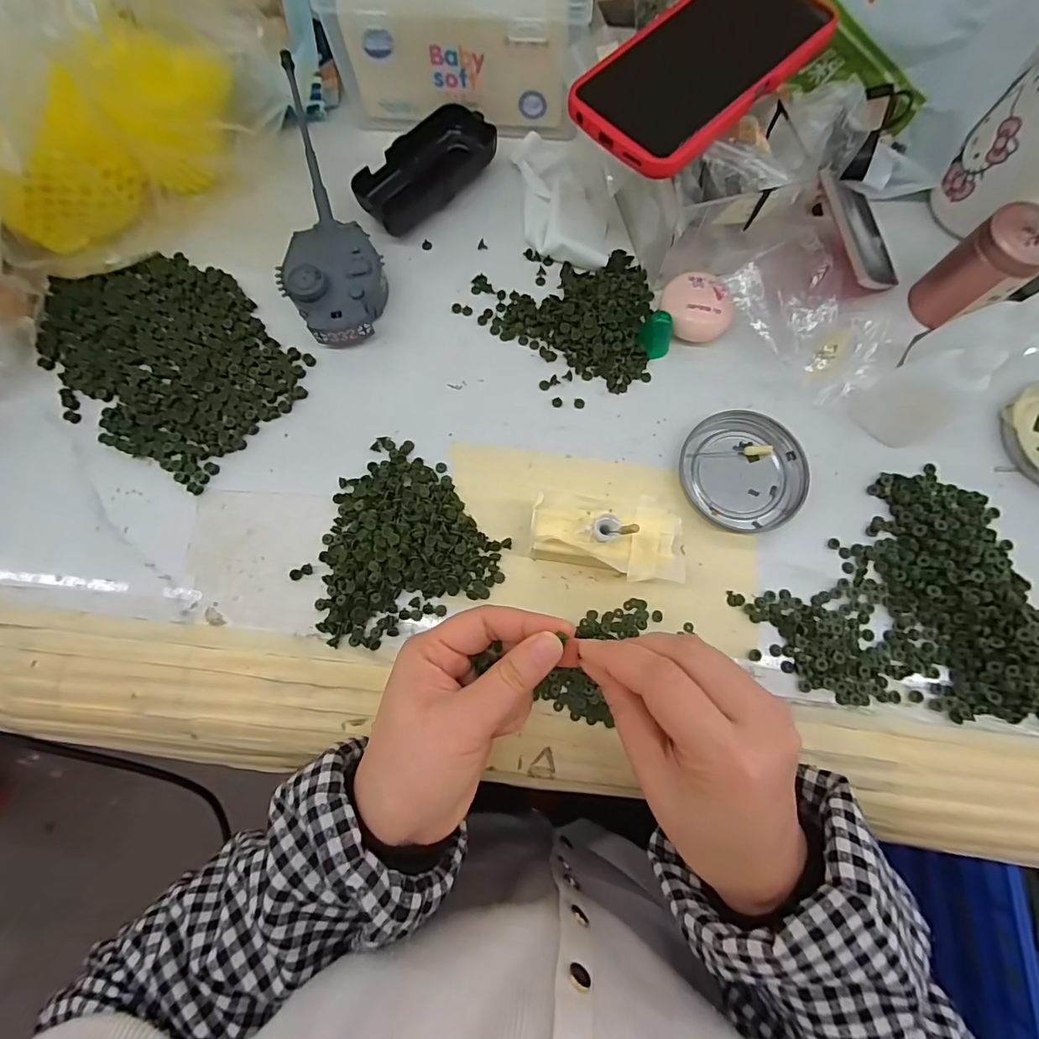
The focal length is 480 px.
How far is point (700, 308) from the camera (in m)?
0.317
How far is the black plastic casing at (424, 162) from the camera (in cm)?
35.7
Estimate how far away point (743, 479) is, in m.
0.308
